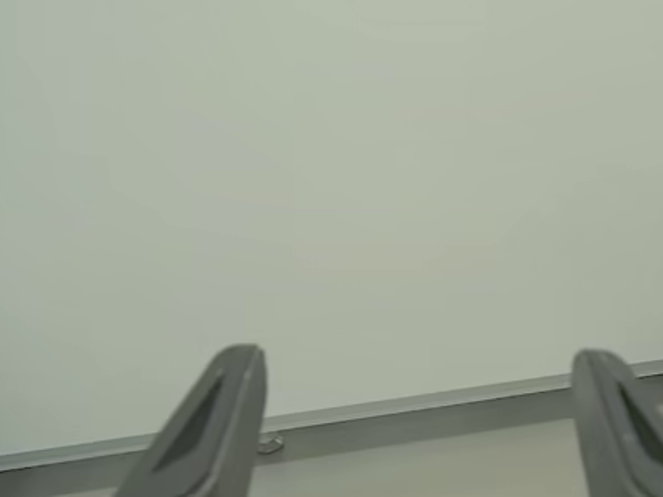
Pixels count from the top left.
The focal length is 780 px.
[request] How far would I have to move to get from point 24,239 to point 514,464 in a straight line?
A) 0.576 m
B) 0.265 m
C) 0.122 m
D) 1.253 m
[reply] A
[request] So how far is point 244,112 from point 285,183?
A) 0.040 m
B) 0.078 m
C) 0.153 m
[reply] B
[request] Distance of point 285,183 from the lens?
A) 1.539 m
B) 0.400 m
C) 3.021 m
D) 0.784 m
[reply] D
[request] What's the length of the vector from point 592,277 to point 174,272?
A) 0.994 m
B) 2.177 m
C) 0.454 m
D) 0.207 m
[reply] C
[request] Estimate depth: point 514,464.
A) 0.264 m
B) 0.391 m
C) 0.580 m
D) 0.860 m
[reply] D
